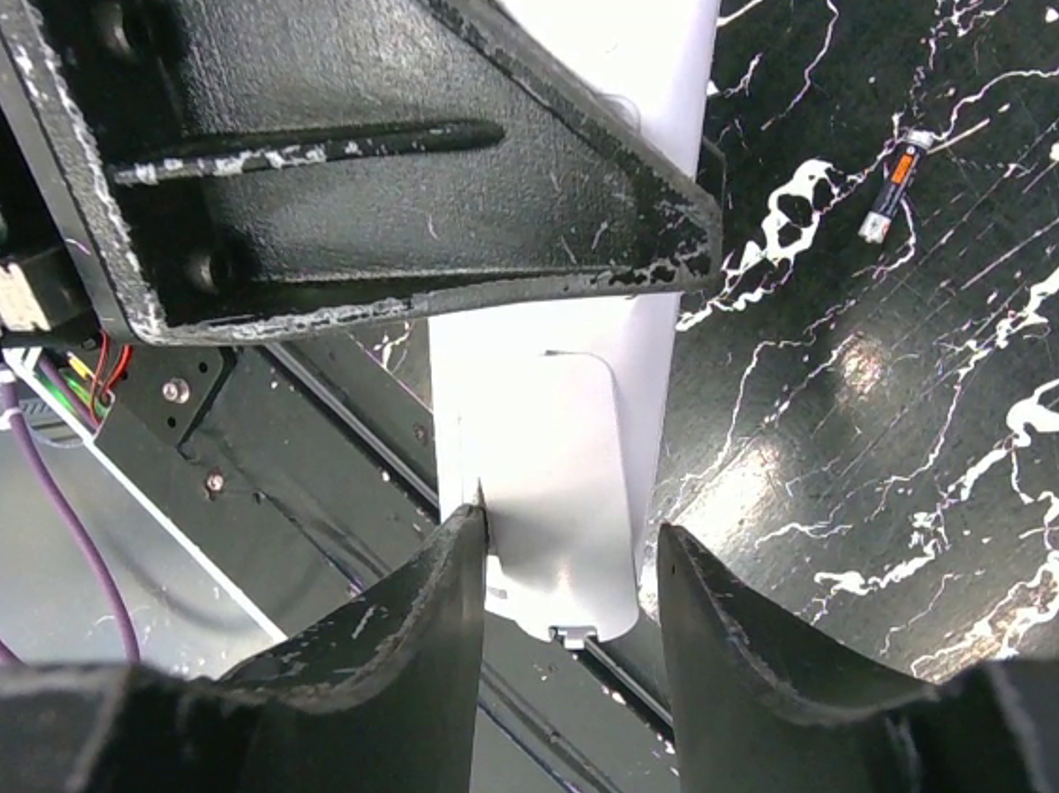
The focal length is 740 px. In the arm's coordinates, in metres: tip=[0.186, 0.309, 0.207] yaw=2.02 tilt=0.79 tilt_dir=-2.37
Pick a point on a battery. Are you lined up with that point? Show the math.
Battery: at (914, 145)
Going straight down, the gripper lands at: (580, 542)
Gap right in the image ≈ 0.076 m
Gap up in the image ≈ 0.116 m
Image right, in the arm's axes = (cos(yaw), sin(yaw)) = (cos(2.02), sin(2.02)) = (-0.434, 0.901)
Image up, in the arm's axes = (-sin(yaw), cos(yaw)) = (-0.901, -0.434)
Move = gap right × image right + gap up × image up = 0.076 × (-0.434, 0.901) + 0.116 × (-0.901, -0.434) = (-0.138, 0.018) m
Goal = tip + move = (0.186, 0.309) + (-0.138, 0.018) = (0.048, 0.327) m
Distance to move = √((-0.138)² + 0.018²) = 0.139 m
Lined up (within 0.02 m)? 0.139 ≥ 0.02, so no
